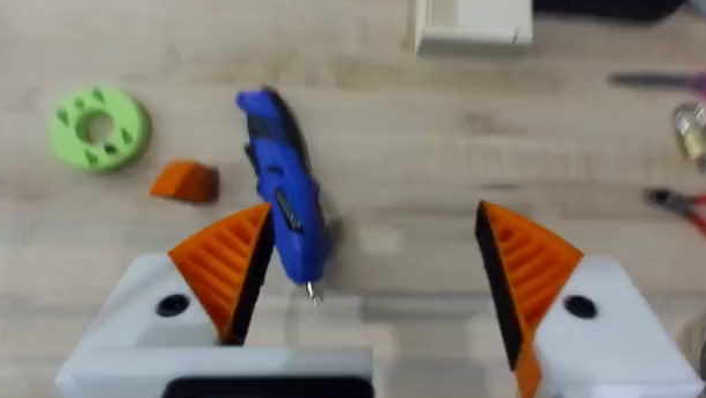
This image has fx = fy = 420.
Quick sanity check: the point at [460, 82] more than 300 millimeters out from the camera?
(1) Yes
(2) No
(1)
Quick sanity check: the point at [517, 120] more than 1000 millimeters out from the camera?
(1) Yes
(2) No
(2)
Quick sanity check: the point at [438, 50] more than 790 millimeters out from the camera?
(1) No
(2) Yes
(1)
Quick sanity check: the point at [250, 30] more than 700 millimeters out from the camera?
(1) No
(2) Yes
(1)
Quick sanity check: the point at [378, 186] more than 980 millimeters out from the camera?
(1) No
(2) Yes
(1)
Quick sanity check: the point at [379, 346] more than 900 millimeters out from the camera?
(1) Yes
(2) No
(2)
